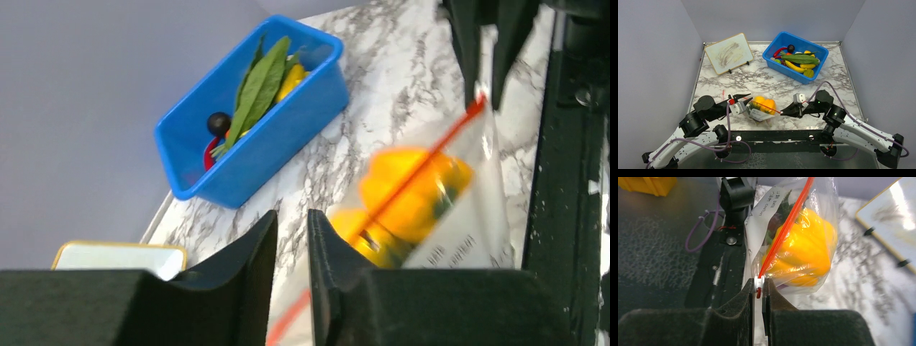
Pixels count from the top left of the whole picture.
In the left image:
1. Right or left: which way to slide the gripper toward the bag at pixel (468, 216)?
Right
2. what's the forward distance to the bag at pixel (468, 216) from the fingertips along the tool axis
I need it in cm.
Roughly 1.8 cm
